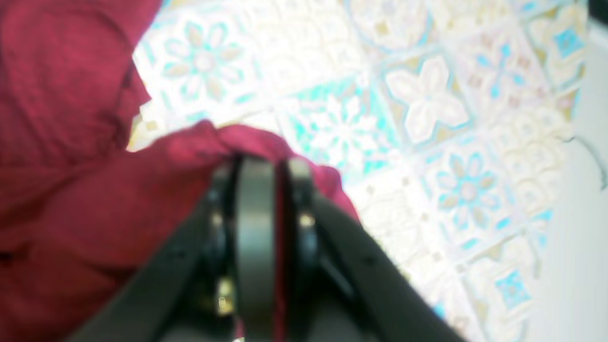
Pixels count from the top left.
**Question:** Find which of the surface at <529, 69> and the surface at <322, 47> lies farther from the camera.
**Answer:** the surface at <529, 69>

**Question:** Please report the distance between the lens and the surface at <258, 264>.
**Answer:** about 95 mm

**Question:** i need the depth for the surface at <64, 58>
**Answer:** about 298 mm

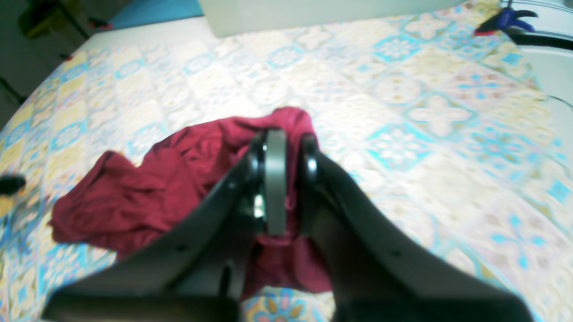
**Question:** Find which of the surface at <211, 62> and the surface at <454, 203> lies farther from the camera.
**Answer:** the surface at <211, 62>

**Question:** Please report the distance between the lens and the surface at <393, 41>.
**Answer:** about 520 mm

**Question:** i need the depth for the surface at <530, 88>
**Answer:** about 378 mm

